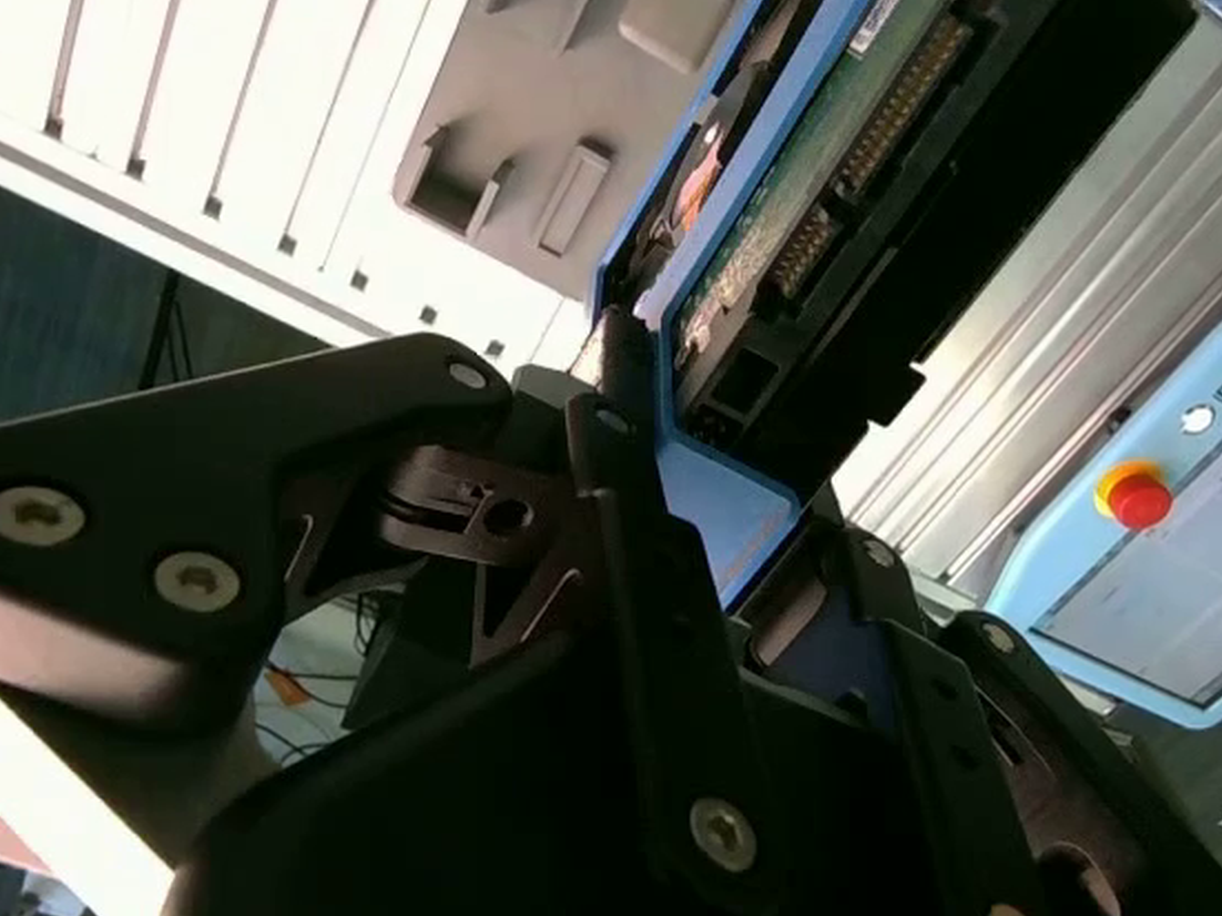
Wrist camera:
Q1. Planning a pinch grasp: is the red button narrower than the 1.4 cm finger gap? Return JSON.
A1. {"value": false}

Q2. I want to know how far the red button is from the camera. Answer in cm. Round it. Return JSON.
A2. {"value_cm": 46}

